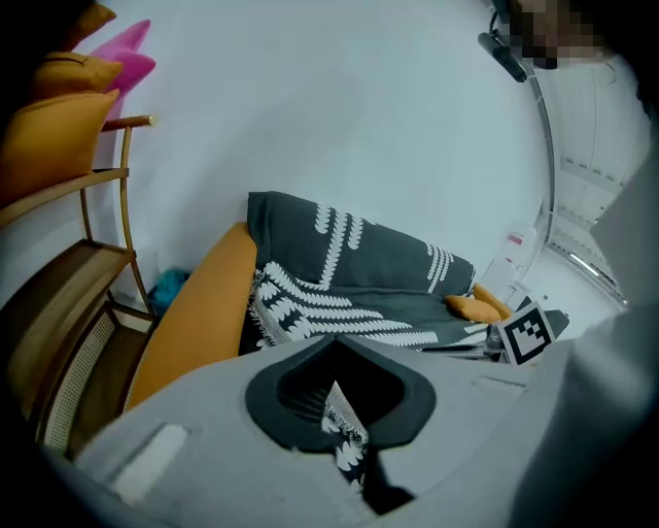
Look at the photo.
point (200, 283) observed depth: 195 mm
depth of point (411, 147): 487 mm
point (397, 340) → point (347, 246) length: 345 mm
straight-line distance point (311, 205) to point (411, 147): 461 mm
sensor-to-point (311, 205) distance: 474 mm
